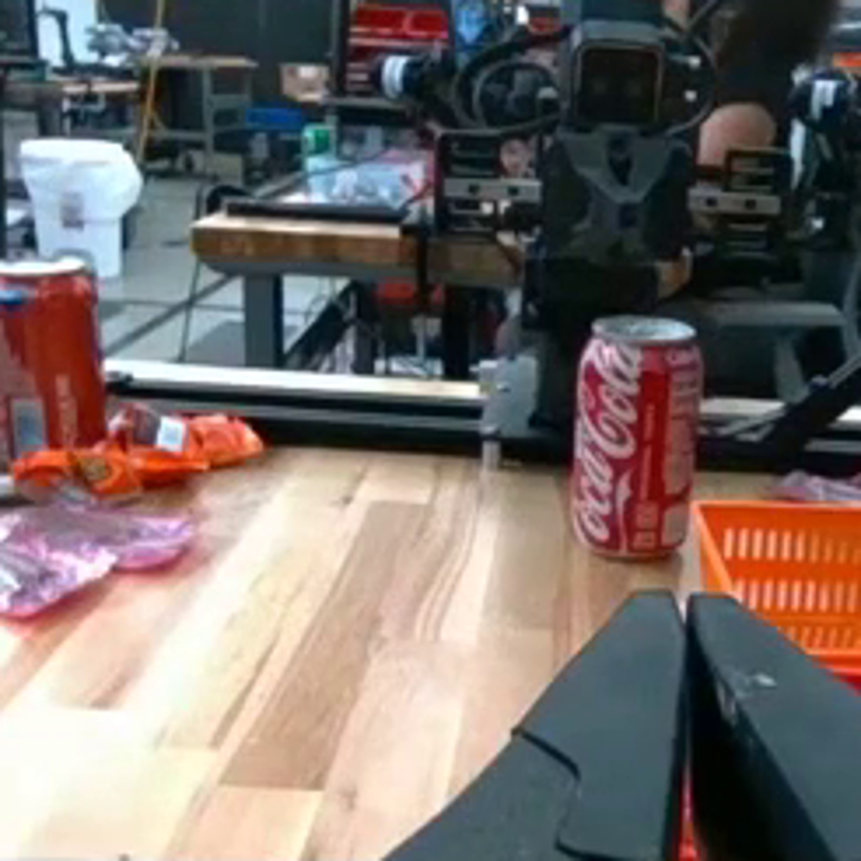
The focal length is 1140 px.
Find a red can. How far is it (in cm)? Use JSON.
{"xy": [638, 386], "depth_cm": 58.4}
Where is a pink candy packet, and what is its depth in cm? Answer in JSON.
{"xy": [15, 561], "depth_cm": 56.2}
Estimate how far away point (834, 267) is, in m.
1.840
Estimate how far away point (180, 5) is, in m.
5.126
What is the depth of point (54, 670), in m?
0.473
